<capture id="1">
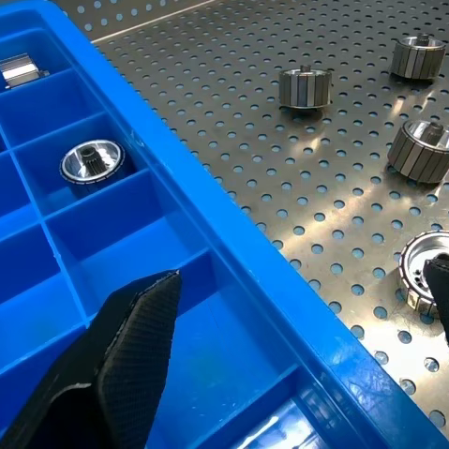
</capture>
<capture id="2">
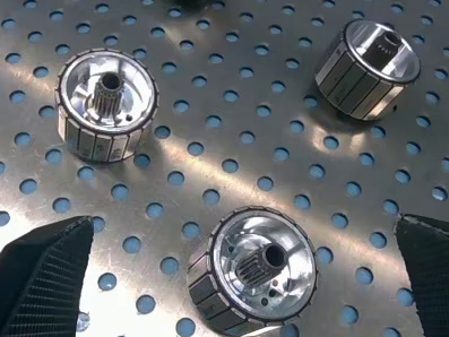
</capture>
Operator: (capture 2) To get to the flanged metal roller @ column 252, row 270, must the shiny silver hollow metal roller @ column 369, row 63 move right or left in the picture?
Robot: left
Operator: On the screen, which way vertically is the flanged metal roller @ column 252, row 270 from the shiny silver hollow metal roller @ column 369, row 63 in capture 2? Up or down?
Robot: down
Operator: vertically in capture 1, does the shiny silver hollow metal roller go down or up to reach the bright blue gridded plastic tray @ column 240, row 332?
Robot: down
